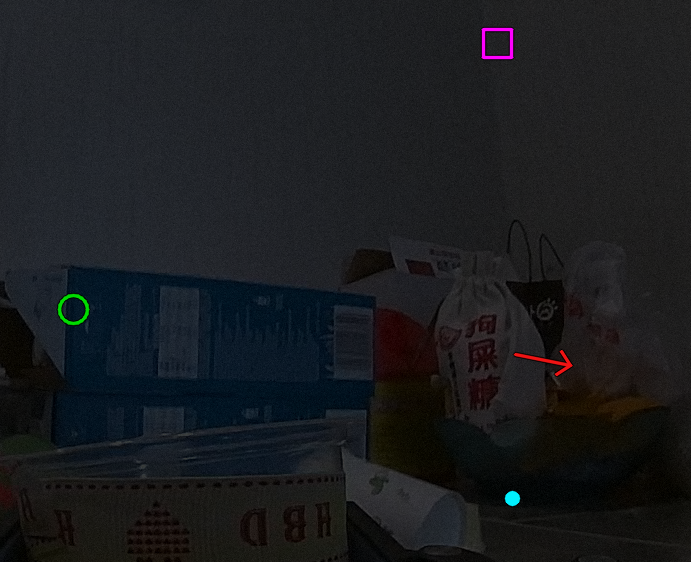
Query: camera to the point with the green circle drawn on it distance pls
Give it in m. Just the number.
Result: 0.516
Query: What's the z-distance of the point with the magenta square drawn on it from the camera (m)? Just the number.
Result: 1.259
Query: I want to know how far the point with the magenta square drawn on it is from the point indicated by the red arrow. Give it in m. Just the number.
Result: 0.797
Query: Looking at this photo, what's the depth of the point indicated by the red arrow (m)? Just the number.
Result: 0.659
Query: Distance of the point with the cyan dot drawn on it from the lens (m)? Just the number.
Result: 0.603
